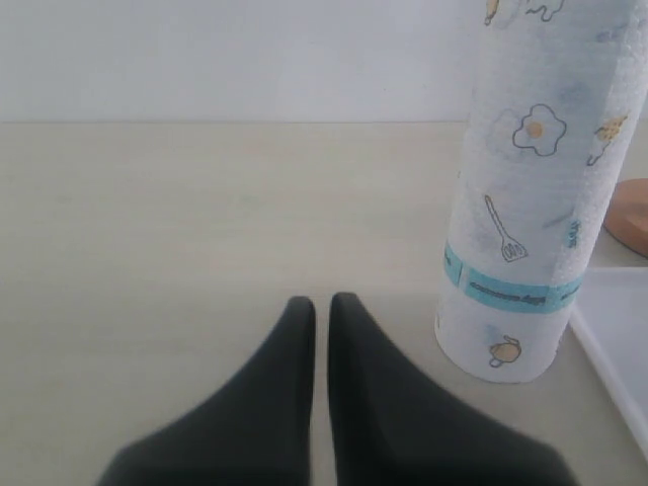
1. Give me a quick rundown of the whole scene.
A wrist camera looks across a pale tabletop with a white wall behind it, and two dark gripper fingers come up from the bottom edge. A patterned paper towel roll stands upright on the right. Next to it are part of a flat, light grey-white item and a brown rounded object, both cut off by the right edge.
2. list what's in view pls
A pale table, a paper towel roll, part of a brown rounded object, part of a flat light grey-white item, a white wall and two dark gripper fingers.
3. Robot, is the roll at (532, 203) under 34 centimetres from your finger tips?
yes
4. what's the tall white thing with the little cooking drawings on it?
It's a roll of paper towels standing on end.
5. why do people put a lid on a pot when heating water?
The lid keeps heat and steam in, so the water boils sooner.
